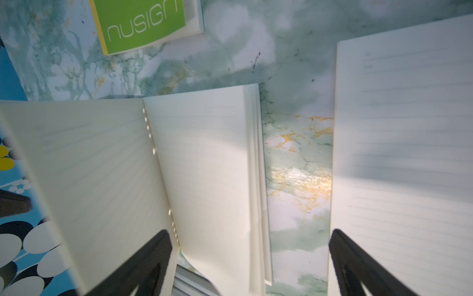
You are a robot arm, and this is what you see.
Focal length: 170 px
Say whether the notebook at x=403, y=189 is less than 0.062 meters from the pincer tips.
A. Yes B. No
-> B
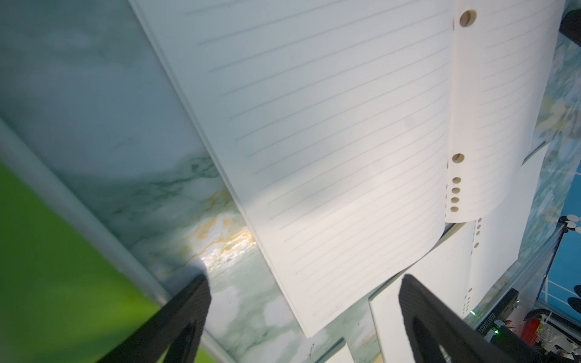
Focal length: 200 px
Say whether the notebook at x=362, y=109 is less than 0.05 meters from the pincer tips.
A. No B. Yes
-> A
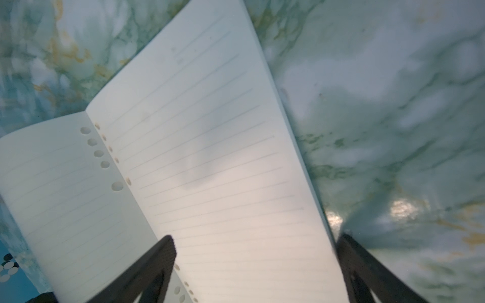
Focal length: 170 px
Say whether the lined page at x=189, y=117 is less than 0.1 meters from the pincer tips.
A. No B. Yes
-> B
